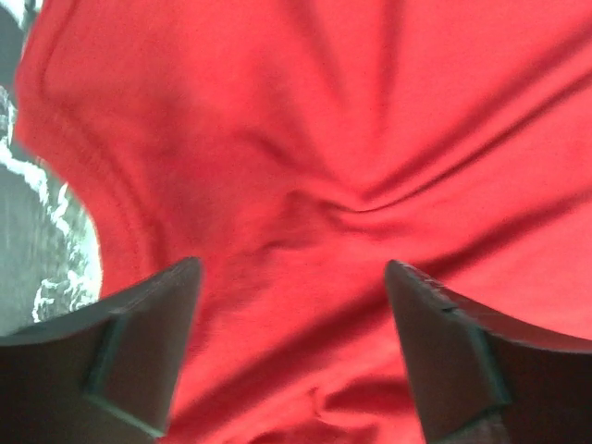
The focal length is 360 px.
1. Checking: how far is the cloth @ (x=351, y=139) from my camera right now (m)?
The camera is 0.189 meters from the cloth @ (x=351, y=139).
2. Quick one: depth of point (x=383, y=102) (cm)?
Its depth is about 18.9 centimeters.
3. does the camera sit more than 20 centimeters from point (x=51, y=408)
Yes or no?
no
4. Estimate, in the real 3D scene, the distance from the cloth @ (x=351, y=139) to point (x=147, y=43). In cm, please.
Estimated: 10.6 centimeters.
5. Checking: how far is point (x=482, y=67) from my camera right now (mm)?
It's about 199 millimeters away.
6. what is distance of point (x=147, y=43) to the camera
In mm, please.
Somewhere near 157 millimeters.
